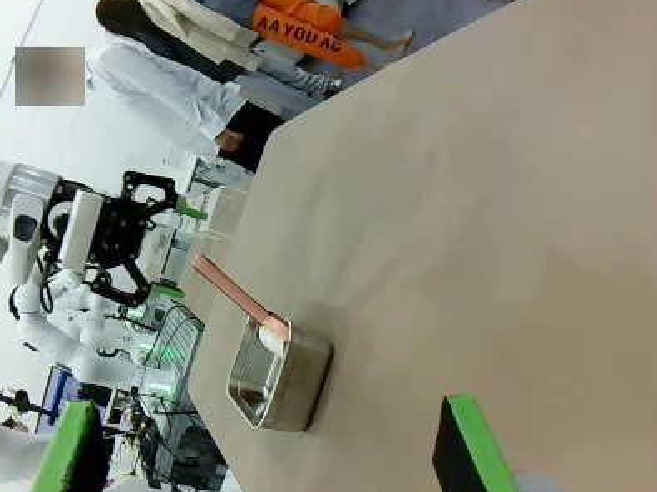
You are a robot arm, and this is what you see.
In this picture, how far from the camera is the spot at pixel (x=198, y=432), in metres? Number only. 2.19
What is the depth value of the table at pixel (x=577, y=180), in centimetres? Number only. 39
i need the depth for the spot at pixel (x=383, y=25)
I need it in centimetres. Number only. 359
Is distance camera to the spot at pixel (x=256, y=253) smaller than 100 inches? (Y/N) Y
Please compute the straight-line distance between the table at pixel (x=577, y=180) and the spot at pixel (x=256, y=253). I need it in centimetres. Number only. 74
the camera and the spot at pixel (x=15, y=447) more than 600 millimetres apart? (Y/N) Y
